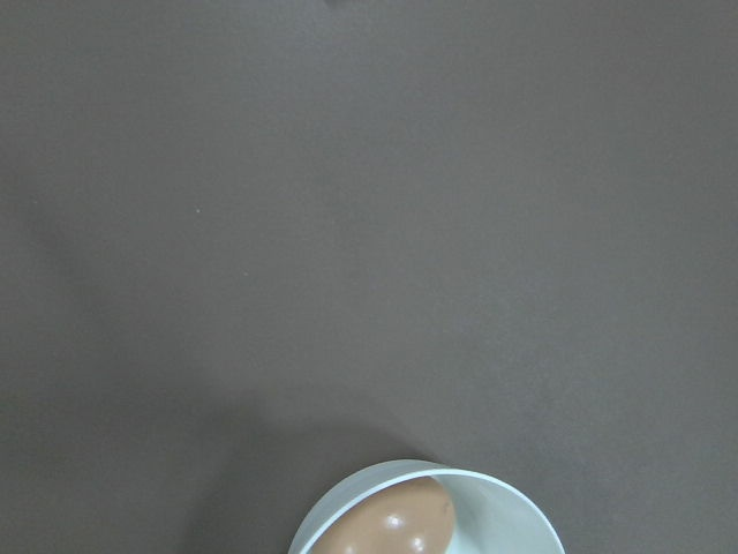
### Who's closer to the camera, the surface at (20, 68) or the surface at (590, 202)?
the surface at (20, 68)

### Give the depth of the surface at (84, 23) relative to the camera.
20.6 centimetres

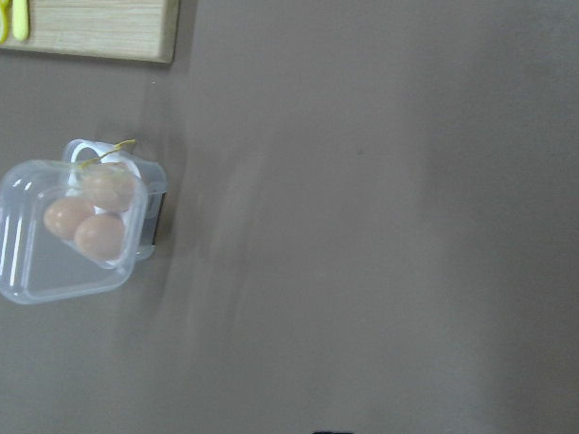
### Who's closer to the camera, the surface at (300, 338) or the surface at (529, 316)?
the surface at (529, 316)

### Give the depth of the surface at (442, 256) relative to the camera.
27.9 centimetres

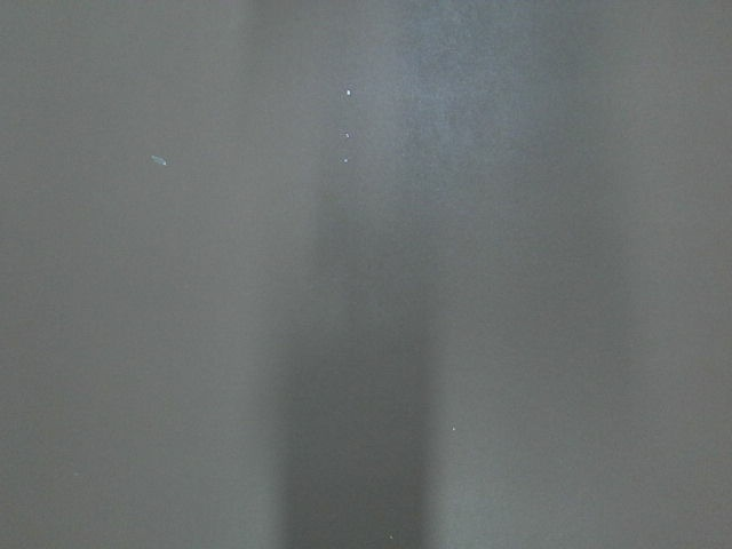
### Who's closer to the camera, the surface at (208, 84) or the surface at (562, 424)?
the surface at (562, 424)

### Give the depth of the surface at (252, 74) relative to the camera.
36.7 centimetres

